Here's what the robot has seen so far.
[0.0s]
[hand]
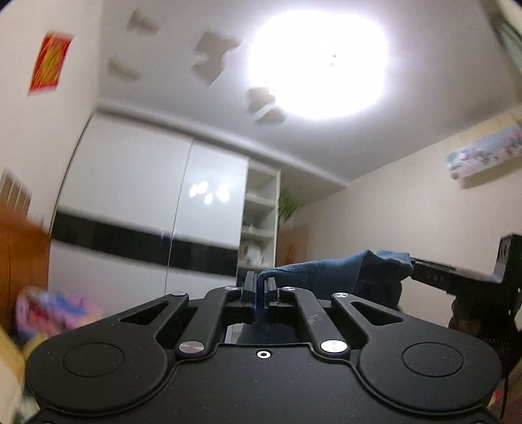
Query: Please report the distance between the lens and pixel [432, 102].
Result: Approx. 1.63 metres.
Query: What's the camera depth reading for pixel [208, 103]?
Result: Approx. 2.03 metres.
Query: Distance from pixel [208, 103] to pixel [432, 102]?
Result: Approx. 2.09 metres.
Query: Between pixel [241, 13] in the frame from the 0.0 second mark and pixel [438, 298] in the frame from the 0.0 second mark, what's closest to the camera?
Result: Pixel [241, 13] in the frame from the 0.0 second mark.
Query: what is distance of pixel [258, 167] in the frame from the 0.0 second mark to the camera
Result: Approx. 2.65 metres.
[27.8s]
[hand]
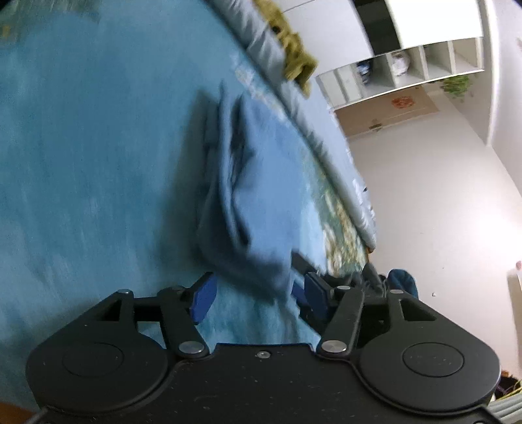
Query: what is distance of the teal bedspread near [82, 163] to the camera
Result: Approx. 0.11 metres.
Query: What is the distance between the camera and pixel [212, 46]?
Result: Approx. 0.32 metres.
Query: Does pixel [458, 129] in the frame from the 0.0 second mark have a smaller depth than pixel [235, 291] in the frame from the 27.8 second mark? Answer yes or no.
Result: No.
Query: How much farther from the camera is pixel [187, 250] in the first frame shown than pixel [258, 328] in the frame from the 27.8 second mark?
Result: 1.77 metres.
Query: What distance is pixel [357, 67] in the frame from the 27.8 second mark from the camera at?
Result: Approx. 1.77 metres.
